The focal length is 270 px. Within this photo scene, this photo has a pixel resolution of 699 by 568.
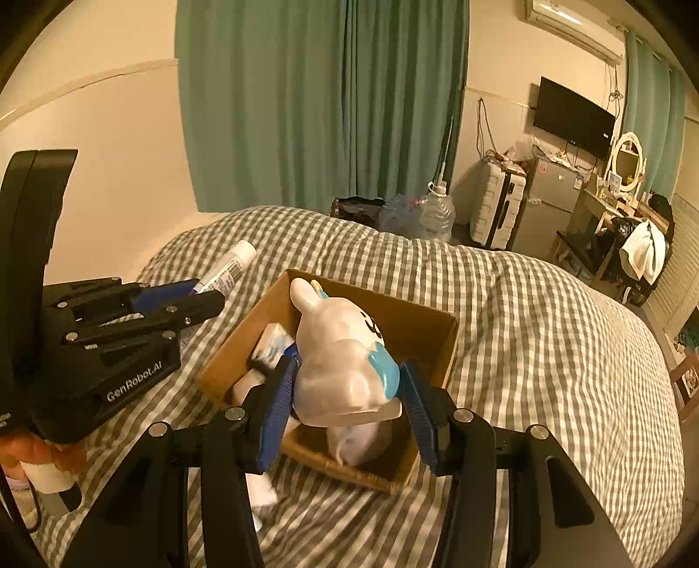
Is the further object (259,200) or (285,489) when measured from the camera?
(259,200)

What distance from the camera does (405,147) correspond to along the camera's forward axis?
193.3cm

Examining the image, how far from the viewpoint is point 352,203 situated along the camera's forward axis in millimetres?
2214

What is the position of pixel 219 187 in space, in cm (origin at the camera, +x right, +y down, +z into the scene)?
(-53.2, -43.4, 94.7)

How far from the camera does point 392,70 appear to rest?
5.062ft

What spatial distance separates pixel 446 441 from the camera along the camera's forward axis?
0.064 meters

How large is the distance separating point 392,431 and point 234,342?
201mm

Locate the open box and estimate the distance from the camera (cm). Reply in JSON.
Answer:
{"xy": [419, 319], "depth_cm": 30.0}

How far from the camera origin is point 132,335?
0.318 feet

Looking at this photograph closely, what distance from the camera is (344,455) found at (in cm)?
23.0

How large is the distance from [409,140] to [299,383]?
2.226m

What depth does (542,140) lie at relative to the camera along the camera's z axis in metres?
1.411

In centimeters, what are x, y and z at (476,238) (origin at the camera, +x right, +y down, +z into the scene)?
(91.5, -39.7, 175.8)

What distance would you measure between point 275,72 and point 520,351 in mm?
1456

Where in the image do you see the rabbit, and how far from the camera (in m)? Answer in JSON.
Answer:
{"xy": [336, 349], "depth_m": 0.100}

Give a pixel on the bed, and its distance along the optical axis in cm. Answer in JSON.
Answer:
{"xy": [502, 306], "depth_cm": 34.6}

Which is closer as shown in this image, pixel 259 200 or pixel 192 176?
pixel 192 176

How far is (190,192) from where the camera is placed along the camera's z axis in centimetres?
74.7

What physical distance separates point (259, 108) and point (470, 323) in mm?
1242

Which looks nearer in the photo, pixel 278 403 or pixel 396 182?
pixel 278 403
